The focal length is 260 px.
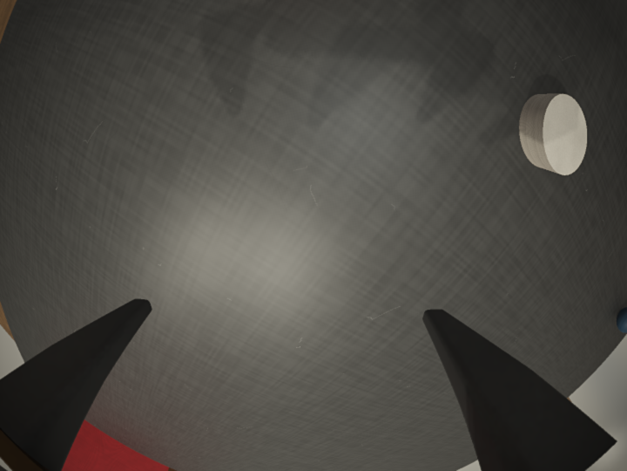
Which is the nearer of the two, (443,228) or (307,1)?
(307,1)

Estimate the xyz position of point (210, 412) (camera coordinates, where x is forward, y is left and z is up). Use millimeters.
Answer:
(262, 130, -222)

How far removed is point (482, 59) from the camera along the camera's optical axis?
113mm

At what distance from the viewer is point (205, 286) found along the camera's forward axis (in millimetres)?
180

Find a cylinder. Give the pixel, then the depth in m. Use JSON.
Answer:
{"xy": [553, 133], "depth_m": 0.105}

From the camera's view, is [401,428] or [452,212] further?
[401,428]

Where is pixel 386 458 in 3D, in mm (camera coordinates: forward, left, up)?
(324, -124, -379)

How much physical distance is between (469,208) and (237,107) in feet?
0.514

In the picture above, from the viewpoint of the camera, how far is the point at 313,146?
141mm

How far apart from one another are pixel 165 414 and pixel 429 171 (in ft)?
1.449

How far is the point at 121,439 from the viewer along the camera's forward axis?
403mm

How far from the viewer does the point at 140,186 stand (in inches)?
5.93

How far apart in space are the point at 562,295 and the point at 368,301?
0.223m

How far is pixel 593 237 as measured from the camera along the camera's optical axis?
15.6cm

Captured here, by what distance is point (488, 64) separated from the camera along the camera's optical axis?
0.373 ft

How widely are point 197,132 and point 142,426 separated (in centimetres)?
52.3

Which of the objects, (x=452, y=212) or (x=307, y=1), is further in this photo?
(x=452, y=212)

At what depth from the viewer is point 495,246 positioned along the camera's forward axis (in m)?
0.162
